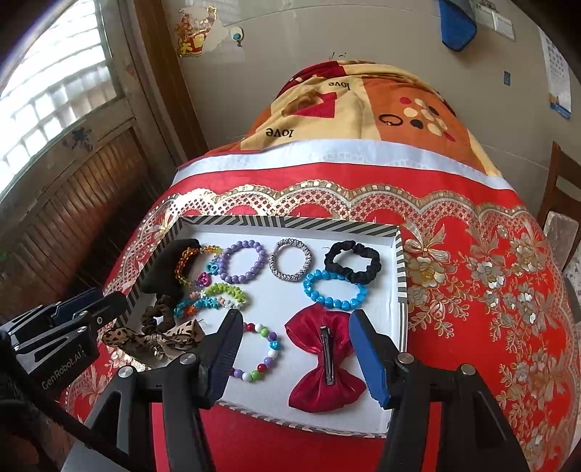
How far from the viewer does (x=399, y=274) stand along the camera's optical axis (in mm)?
217

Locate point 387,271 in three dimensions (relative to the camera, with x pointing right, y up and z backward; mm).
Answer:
(113, -16, -249)

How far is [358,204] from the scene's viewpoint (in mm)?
301

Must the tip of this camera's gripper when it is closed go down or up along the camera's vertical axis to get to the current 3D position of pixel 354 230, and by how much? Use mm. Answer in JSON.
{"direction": "up", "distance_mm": 70}

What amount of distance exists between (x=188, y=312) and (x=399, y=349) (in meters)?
0.237

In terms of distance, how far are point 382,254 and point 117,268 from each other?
46.3 centimetres

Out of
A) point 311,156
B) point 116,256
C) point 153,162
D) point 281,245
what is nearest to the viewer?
point 281,245

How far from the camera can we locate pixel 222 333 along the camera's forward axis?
0.090 m

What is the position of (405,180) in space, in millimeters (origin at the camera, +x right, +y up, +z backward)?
(173, 117, -298)

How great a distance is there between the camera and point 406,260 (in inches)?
10.20

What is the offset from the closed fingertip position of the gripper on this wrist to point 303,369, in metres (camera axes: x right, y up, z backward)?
(0.009, -0.071, -0.068)

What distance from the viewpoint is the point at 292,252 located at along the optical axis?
0.292m

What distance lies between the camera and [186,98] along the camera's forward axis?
1.783ft

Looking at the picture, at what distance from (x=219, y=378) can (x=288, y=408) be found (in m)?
0.139

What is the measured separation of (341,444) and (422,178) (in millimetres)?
362

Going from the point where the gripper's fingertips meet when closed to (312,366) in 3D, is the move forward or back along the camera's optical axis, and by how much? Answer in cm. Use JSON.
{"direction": "forward", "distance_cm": 6.8}

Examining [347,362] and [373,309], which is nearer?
[347,362]

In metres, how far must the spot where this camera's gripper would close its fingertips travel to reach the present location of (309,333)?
0.086

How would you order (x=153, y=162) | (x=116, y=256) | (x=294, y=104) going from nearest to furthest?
(x=294, y=104), (x=116, y=256), (x=153, y=162)

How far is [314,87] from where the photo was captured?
1.419 feet

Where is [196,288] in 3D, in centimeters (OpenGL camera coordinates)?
(-12.8, -4.1, -27.8)

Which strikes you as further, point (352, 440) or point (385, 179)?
point (385, 179)

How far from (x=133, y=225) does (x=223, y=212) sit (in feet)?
1.218

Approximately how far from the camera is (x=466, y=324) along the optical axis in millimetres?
189

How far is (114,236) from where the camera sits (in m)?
0.447

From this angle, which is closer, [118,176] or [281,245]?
[281,245]
